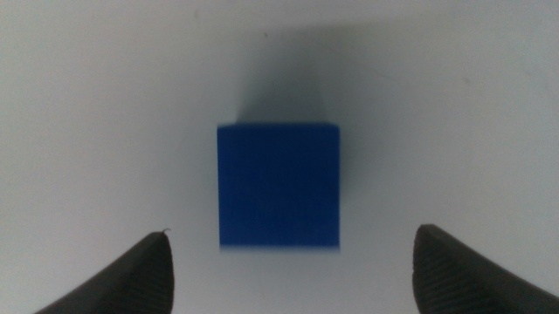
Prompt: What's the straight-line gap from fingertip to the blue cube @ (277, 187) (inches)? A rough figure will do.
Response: 2 inches

